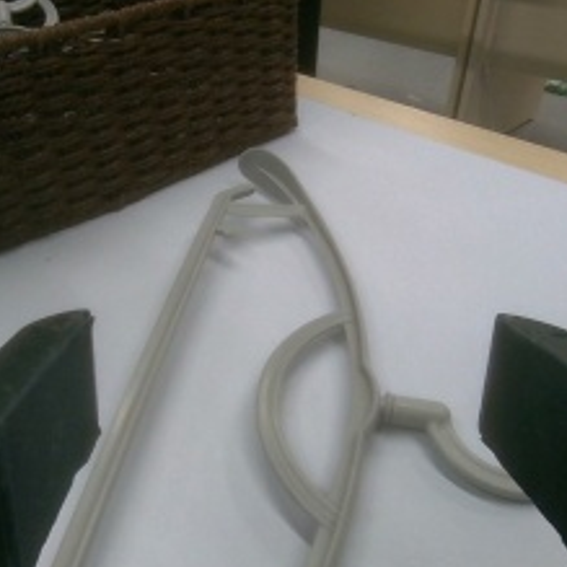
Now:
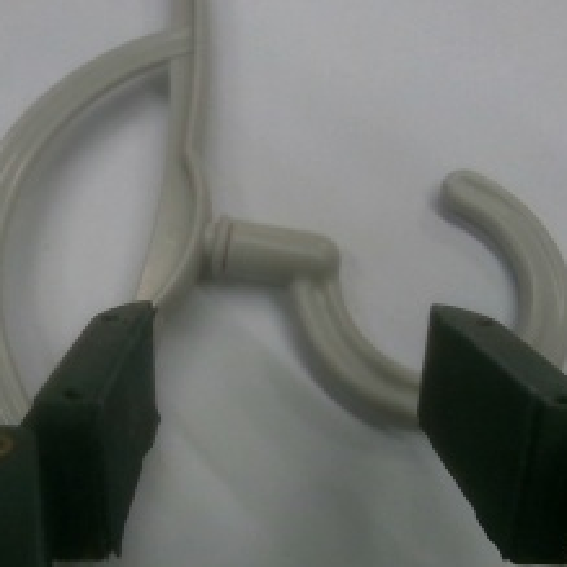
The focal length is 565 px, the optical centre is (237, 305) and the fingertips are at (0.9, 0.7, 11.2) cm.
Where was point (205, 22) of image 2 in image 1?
[357, 306]
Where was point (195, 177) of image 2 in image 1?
[369, 375]
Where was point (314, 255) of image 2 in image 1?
[437, 411]
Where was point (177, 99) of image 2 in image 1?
[352, 340]
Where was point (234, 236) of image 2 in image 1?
[395, 403]
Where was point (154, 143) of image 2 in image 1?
[337, 365]
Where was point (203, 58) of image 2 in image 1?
[361, 322]
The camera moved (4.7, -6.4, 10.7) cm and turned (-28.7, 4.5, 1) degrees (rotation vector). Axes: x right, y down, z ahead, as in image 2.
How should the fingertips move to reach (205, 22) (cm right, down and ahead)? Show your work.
In image 1: (357, 306)
Lens distortion: small
Without the rotation = (357, 306) rotated by (28.7, -4.5, -1) degrees = (321, -3)
Parallax in x = 321 - 205 = 116 px
Pixels from centre = 321 - 237 = 84 px
Depth = (focal length * move right - pixels from centre * move ahead) / parallax = (565 * 4.7 - 84 * 10.7) / 116 = (2655.5 - 898.8) / 116 = 1756.7 / 116 = 15.1 cm
Right of the camera = (x - centre x) * depth / focal length = (205 - 237) * 15.1 / 565 = -0.9 cm
Down from the camera = (y - centre y) * depth / focal length = (22 - 305) * 15.1 / 565 = -7.6 cm
From the fingertips = (right, down, depth) - fingertips = (-0.9, -7.6, 15.1) - (0.9, 0.7, 11.2) = (-1.8, -8.3, 3.9) cm
Would the fingertips close on that exact spot? no
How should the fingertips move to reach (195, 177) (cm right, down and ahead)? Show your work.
In image 1: (369, 375)
Lens distortion: small
Without the rotation = (369, 375) rotated by (28.7, -4.5, -1) degrees = (328, 80)
Parallax in x = 328 - 195 = 133 px
Pixels from centre = 328 - 237 = 91 px
Depth = (focal length * move right - pixels from centre * move ahead) / parallax = (565 * 4.7 - 91 * 10.7) / 133 = (2655.5 - 973.7) / 133 = 1681.8 / 133 = 12.6 cm
Right of the camera = (x - centre x) * depth / focal length = (195 - 237) * 12.6 / 565 = -0.9 cm
Down from the camera = (y - centre y) * depth / focal length = (177 - 305) * 12.6 / 565 = -2.9 cm
From the fingertips = (right, down, depth) - fingertips = (-0.9, -2.9, 12.6) - (0.9, 0.7, 11.2) = (-1.8, -3.6, 1.4) cm
Would the fingertips close on that exact spot? no
